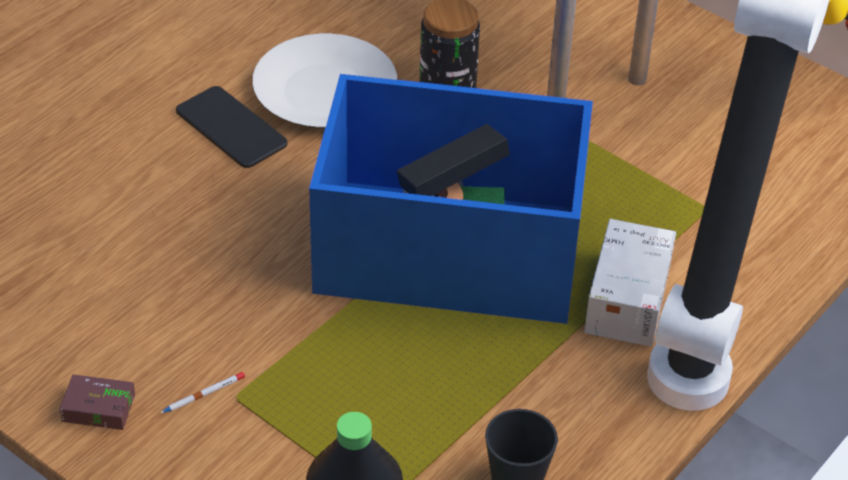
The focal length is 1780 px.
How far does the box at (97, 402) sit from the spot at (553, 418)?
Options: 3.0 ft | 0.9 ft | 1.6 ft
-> 1.6 ft
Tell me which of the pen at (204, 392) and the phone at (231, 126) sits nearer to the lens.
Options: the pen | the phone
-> the pen
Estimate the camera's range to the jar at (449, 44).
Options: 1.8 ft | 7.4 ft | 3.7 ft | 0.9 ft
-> 7.4 ft
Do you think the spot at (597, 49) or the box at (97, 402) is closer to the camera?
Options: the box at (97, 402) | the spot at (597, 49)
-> the box at (97, 402)
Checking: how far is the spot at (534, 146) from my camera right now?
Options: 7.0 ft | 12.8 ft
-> 7.0 ft
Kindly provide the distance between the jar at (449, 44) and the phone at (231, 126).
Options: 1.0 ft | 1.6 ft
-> 1.0 ft
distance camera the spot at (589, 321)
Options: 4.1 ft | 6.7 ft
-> 6.7 ft
